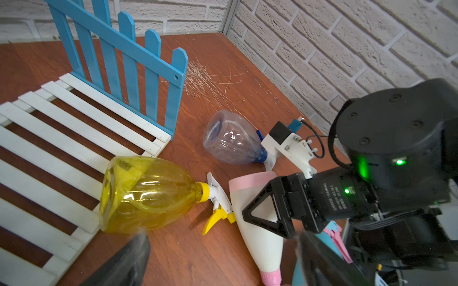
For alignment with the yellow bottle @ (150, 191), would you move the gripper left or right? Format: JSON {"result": "left"}
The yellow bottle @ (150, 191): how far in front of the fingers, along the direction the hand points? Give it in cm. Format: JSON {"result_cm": 7.9}
